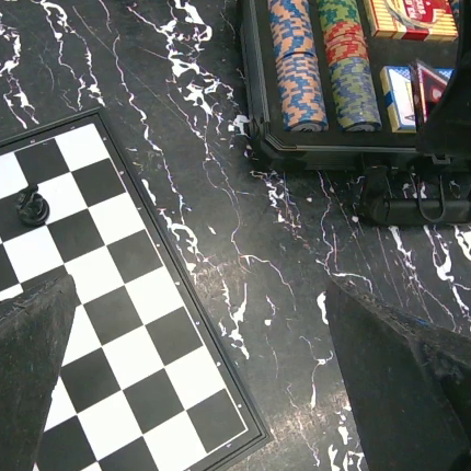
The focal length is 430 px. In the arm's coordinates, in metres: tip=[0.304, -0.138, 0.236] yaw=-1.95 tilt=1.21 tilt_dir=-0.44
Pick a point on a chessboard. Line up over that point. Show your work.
Chessboard: pixel (151, 413)
Where the gripper would land: (157, 340)
Gap right in the picture ≈ -0.003 m
Gap up in the picture ≈ -0.053 m
Picture right, in the arm's axes = (cos(yaw), sin(yaw)) = (cos(-1.95), sin(-1.95)) = (-0.370, -0.929)
Picture up, in the arm's axes = (-sin(yaw), cos(yaw)) = (0.929, -0.370)
Move = gap right · picture right + gap up · picture up = -0.003 · (-0.370, -0.929) + (-0.053) · (0.929, -0.370) = (-0.048, 0.022) m
Goal = tip + move = (0.304, -0.138) + (-0.048, 0.022) = (0.256, -0.116) m
Length of the move = √((-0.048)² + 0.022²) = 0.053 m
Already lined up (within 0.02 m)? 0.053 ≥ 0.02, so no
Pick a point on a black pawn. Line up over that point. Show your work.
Black pawn: pixel (32, 207)
Where the gripper would land: (157, 340)
Gap right in the picture ≈ -0.102 m
Gap up in the picture ≈ 0.094 m
Picture right, in the arm's axes = (cos(yaw), sin(yaw)) = (cos(-1.95), sin(-1.95)) = (-0.370, -0.929)
Picture up, in the arm's axes = (-sin(yaw), cos(yaw)) = (0.929, -0.370)
Move = gap right · picture right + gap up · picture up = -0.102 · (-0.370, -0.929) + 0.094 · (0.929, -0.370) = (0.125, 0.060) m
Goal = tip + move = (0.304, -0.138) + (0.125, 0.060) = (0.429, -0.078) m
Length of the move = √(0.125² + 0.060²) = 0.139 m
Already lined up (within 0.02 m)? 0.139 ≥ 0.02, so no
